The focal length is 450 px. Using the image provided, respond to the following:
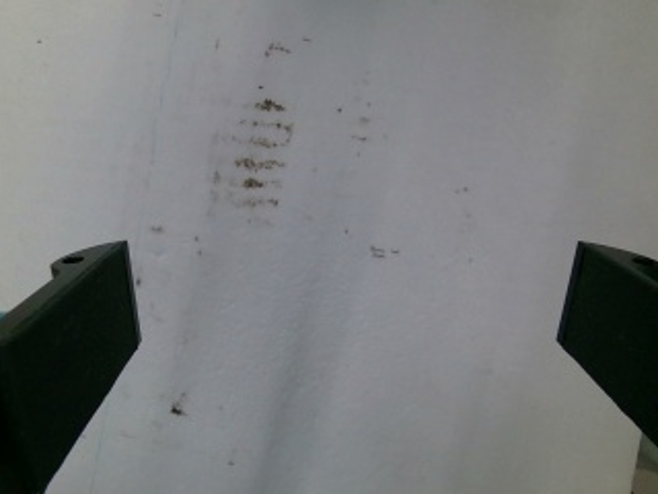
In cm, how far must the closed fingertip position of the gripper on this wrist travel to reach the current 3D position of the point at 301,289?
14.1

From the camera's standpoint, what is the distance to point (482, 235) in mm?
256

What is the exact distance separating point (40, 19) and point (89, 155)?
87mm

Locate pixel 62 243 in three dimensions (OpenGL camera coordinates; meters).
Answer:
(-0.154, 0.002, -0.251)

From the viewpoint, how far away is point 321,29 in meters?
0.26

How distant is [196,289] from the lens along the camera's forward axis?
0.25 metres

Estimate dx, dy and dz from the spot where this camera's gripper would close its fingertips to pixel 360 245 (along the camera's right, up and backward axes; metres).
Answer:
(0.013, 0.008, -0.140)

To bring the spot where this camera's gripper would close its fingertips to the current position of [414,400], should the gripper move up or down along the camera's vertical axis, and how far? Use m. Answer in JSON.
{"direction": "down", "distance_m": 0.079}

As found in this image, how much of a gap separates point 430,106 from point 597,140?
0.10 meters

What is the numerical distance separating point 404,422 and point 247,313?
0.352 ft

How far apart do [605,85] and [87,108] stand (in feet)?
0.98

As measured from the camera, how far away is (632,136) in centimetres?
25.8

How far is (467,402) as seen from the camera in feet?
0.83

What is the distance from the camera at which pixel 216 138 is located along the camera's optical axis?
25.4 cm

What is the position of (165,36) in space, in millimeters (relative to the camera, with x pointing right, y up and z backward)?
(-95, 123, -254)

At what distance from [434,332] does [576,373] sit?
0.08 metres

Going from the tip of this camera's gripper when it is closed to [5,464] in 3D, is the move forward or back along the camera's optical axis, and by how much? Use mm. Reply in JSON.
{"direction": "back", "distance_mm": 57}

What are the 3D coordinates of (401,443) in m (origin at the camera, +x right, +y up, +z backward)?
(0.041, -0.110, -0.252)

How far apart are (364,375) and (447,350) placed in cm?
4.8

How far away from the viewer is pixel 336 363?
0.828 ft

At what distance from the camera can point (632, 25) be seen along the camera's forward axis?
260 millimetres

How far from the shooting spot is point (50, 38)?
9.97 inches
